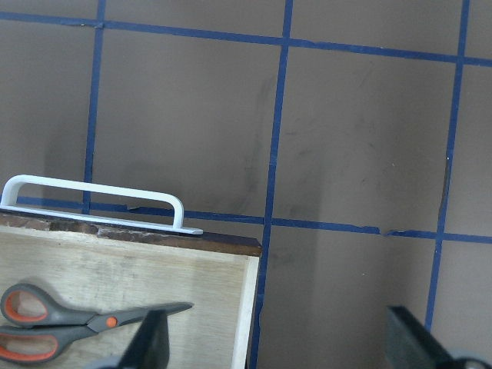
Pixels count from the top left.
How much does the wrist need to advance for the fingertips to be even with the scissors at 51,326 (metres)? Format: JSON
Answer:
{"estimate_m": 0.187}
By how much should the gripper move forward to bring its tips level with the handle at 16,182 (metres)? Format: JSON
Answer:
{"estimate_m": 0.174}
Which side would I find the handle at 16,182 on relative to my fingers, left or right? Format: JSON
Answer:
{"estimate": "left"}
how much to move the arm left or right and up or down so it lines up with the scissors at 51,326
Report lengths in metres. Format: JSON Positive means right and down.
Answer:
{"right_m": -0.209, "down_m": 0.101}
